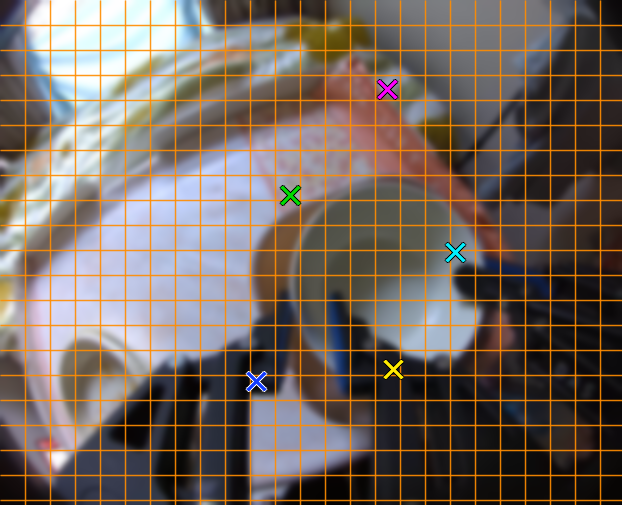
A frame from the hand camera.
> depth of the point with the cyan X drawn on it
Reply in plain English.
I'd estimate 13.0 cm.
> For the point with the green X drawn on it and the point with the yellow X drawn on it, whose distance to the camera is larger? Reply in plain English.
The more distant is the point with the green X drawn on it.
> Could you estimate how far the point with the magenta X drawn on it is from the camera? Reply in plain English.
Estimated at 52.8 cm.
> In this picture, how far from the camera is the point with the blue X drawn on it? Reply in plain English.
It's about 6.6 cm away.
